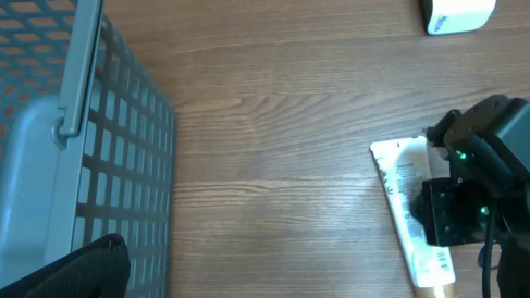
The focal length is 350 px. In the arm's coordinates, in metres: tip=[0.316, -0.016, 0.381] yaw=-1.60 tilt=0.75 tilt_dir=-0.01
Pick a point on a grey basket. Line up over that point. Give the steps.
Grey basket: pixel (68, 124)
Spot straight below the gripper: (311, 240)
Offset right in the picture ≈ -0.157 m
Offset up in the picture ≈ 0.072 m
Picture right, in the arm's axes = (cos(yaw), sin(yaw)) = (cos(-1.60), sin(-1.60)) = (-0.029, -1.000)
Picture up, in the arm's axes = (-sin(yaw), cos(yaw)) = (1.000, -0.029)
Move = offset right * picture right + offset up * picture up = -0.157 * (-0.029, -1.000) + 0.072 * (1.000, -0.029) = (0.077, 0.155) m
New position = tip + move = (0.316, -0.016) + (0.077, 0.155) = (0.393, 0.139) m
Length of the move = sqrt(0.077^2 + 0.155^2) = 0.173 m
Already lined up (within 0.02 m)? 0.173 >= 0.02, so no
